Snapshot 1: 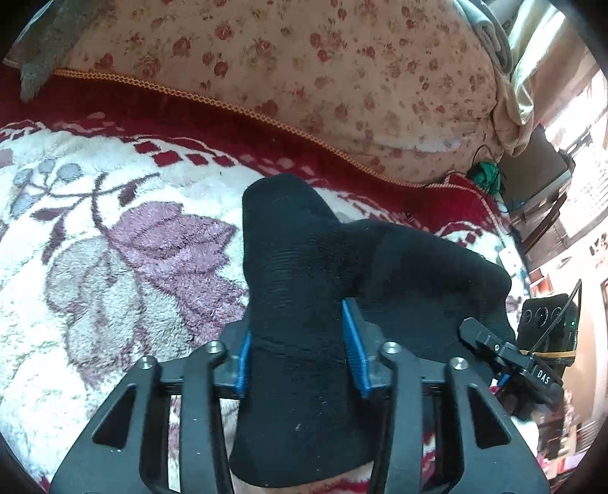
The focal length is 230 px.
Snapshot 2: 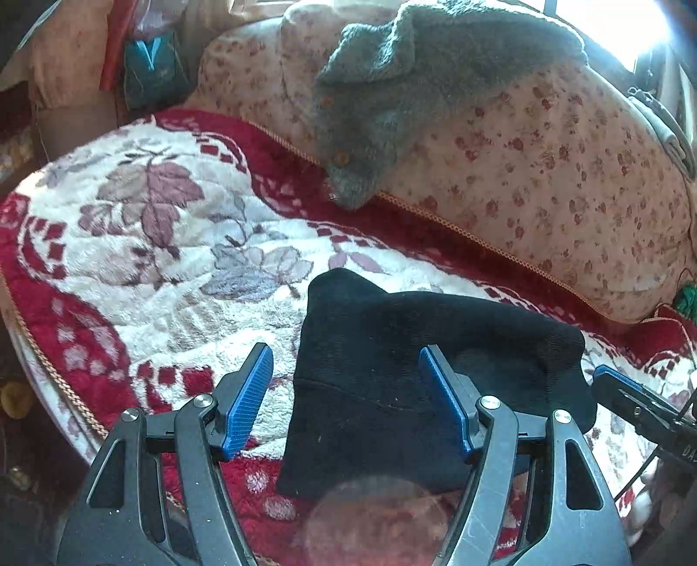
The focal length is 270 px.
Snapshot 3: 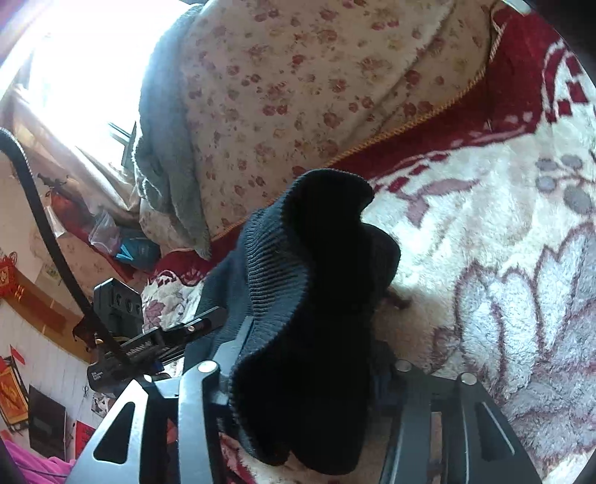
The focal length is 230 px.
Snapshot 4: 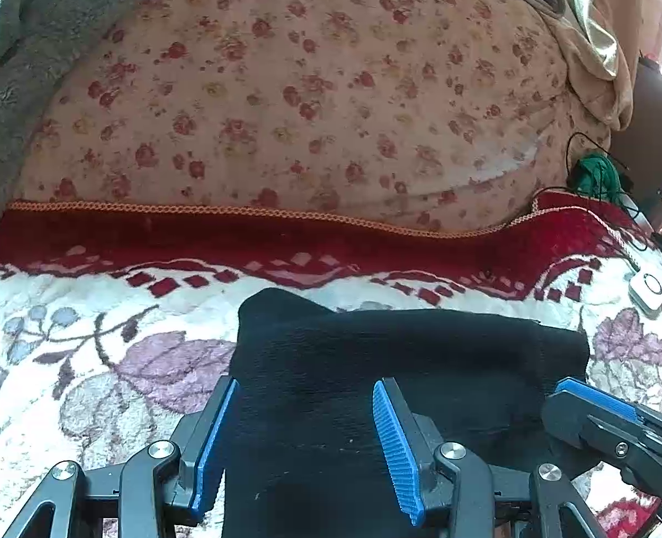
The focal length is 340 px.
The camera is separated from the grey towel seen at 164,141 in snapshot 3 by 19.2 in.
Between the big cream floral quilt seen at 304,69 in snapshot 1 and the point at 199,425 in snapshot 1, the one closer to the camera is the point at 199,425 in snapshot 1.
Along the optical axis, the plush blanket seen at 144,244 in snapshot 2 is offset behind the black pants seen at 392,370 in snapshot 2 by 3.5 in.
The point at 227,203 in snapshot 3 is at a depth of 20.5 in.
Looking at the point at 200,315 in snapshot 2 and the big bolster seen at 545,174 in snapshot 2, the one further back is the big bolster seen at 545,174 in snapshot 2.
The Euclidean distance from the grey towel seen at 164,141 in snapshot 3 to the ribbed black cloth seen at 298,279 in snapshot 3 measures 25.7 in.
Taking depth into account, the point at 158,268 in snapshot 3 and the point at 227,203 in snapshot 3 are 20.1 in apart.
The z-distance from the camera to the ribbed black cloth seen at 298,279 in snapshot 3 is 3.3 in.
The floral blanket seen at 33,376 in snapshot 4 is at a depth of 6.6 in.
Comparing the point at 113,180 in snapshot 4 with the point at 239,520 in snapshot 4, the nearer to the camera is the point at 239,520 in snapshot 4.
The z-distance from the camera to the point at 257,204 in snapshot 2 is 15.2 in.
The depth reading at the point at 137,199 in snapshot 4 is 13.9 in.
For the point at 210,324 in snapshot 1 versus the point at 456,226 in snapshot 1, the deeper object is the point at 456,226 in snapshot 1.
